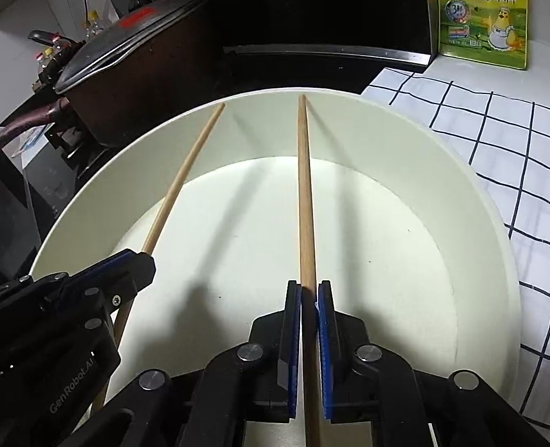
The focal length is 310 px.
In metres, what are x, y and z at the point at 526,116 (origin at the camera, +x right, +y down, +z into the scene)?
(0.233, -0.102, 0.208)

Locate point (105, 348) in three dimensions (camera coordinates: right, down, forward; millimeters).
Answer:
(-60, 43, 90)

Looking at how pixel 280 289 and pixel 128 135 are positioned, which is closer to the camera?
pixel 280 289

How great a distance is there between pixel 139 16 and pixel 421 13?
1.046 feet

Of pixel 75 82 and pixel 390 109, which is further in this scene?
pixel 75 82

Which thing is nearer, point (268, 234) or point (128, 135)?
point (268, 234)

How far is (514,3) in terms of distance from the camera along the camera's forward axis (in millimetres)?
221

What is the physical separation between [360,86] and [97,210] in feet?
1.01

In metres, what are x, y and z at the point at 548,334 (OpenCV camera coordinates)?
(0.158, 0.067, 0.120)

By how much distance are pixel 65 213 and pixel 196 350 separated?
0.496 feet

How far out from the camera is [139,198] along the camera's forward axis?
252 mm

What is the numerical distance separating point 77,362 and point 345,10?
18.26 inches

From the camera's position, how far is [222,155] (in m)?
0.25

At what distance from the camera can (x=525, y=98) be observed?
0.24 m

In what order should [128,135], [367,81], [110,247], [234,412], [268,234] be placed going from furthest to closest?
[367,81], [128,135], [110,247], [268,234], [234,412]

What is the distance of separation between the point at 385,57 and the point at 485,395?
16.65 inches

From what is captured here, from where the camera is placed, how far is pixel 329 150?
0.701 feet

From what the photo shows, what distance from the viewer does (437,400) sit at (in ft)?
0.19

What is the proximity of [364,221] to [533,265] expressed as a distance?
12.0cm

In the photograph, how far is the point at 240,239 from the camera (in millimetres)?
209

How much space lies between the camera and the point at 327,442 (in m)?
0.12

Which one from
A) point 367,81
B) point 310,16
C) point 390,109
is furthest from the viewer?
point 310,16

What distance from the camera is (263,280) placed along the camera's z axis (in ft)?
0.60
